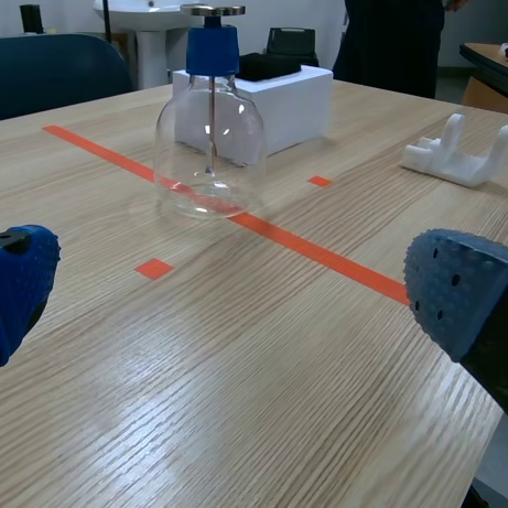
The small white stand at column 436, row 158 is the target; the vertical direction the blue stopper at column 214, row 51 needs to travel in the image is down.
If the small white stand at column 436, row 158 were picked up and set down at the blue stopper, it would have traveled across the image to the left.
